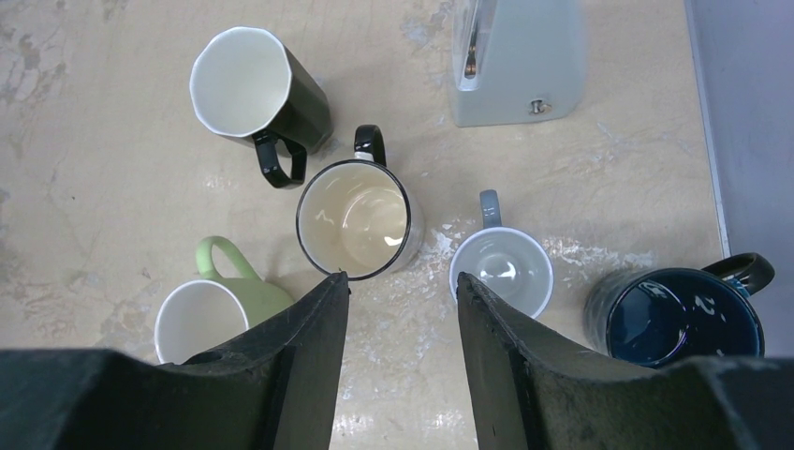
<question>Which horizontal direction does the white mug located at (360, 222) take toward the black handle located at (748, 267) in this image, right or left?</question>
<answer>right</answer>
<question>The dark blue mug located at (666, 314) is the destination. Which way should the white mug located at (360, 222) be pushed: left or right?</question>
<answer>right</answer>
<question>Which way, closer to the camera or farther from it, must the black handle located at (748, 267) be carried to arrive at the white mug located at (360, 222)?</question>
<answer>farther</answer>
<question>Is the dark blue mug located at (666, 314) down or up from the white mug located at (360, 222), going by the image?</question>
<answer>down</answer>
